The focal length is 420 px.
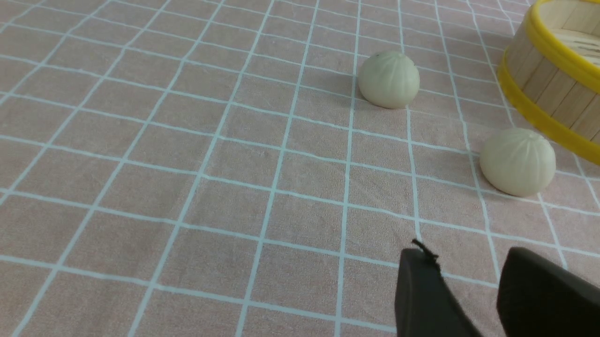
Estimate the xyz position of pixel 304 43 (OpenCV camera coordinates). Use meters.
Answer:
(0.001, -0.128, 0.413)

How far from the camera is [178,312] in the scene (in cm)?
19.9

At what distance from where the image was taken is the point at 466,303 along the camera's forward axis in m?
0.23

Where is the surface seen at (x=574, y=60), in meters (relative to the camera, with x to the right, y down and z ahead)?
(0.215, -0.090, 0.336)

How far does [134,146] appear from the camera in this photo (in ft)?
0.89

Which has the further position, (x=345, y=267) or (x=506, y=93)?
(x=506, y=93)

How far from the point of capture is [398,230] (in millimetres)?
262

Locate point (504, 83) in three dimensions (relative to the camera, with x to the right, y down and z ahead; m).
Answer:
(0.196, -0.089, 0.414)

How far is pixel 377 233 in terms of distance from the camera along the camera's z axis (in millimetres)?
257

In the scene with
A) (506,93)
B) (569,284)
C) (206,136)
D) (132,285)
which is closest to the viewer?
(569,284)

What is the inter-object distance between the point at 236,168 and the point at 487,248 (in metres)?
0.17

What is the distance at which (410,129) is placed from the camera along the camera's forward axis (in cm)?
34.3

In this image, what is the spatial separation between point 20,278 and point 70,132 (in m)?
0.10

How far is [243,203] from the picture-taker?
254 millimetres

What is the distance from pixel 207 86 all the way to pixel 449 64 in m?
0.25

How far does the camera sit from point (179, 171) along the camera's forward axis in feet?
0.86

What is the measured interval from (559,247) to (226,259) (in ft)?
0.71

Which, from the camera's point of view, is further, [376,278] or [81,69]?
[81,69]

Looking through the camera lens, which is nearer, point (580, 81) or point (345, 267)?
point (345, 267)

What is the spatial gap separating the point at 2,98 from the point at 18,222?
0.359 feet

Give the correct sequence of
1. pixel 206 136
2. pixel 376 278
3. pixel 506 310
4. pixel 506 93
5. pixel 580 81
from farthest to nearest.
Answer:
pixel 506 93
pixel 580 81
pixel 206 136
pixel 376 278
pixel 506 310

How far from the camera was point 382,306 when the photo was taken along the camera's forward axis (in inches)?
8.72

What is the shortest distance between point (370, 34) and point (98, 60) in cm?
26.9
